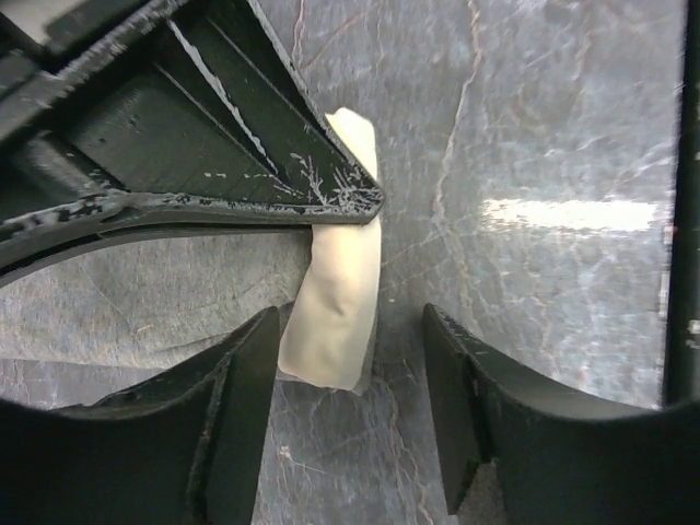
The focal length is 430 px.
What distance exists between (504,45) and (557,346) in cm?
10.7

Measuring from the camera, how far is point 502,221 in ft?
0.487

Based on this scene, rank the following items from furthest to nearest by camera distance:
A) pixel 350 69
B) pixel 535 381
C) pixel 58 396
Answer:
pixel 58 396
pixel 350 69
pixel 535 381

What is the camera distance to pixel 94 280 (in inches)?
7.82

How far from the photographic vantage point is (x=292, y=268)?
169 mm

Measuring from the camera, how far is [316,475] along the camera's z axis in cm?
16.2

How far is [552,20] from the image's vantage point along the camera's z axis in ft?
0.485

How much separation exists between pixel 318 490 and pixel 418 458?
41 millimetres

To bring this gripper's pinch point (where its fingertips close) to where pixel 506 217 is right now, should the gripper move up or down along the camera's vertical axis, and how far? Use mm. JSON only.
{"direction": "up", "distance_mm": 35}

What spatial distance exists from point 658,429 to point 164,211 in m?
0.098

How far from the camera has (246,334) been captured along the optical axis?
0.117 meters

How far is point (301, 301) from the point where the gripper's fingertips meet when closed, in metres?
0.019

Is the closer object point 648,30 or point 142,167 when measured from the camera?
point 142,167

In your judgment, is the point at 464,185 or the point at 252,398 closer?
the point at 252,398

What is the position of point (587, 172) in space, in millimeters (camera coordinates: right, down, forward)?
(77, -31, 142)

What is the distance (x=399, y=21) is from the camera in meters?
0.164

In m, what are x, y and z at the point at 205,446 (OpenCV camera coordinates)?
(-0.028, 0.033, 0.078)

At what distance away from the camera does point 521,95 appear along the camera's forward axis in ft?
0.490

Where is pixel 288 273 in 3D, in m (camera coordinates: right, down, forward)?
(-0.027, 0.004, 0.169)

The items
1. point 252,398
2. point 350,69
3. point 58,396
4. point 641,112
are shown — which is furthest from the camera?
point 58,396

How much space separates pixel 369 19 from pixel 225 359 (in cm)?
14.2

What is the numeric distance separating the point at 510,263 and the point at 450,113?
59 mm

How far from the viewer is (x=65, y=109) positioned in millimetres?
84

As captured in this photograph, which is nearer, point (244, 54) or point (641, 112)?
point (244, 54)

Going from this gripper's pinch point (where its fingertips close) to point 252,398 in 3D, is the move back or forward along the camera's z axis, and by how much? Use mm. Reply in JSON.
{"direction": "back", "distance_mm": 38}

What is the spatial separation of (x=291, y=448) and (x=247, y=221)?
0.096 m

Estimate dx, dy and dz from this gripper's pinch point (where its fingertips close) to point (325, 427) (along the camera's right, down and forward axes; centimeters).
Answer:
(-1.0, 4.3, 1.3)
